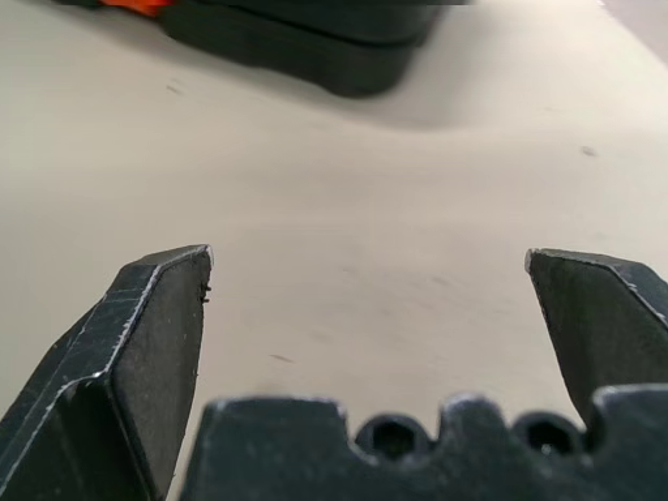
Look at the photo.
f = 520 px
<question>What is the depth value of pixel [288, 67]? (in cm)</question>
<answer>approximately 20.3 centimeters</answer>
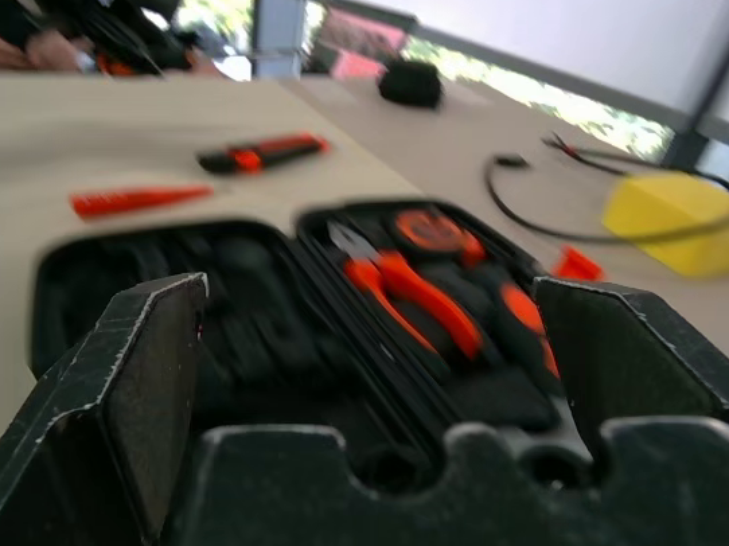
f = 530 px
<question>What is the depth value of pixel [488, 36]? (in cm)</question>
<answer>approximately 100.7 centimeters</answer>
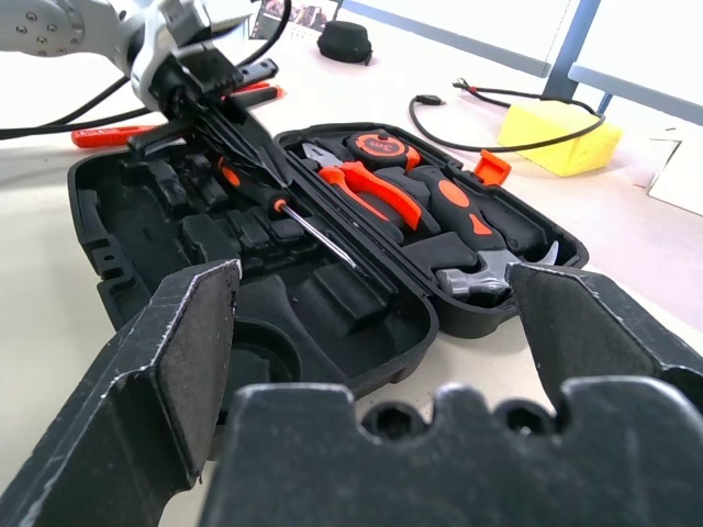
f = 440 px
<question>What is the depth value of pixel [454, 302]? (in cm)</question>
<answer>approximately 23.5 centimeters</answer>
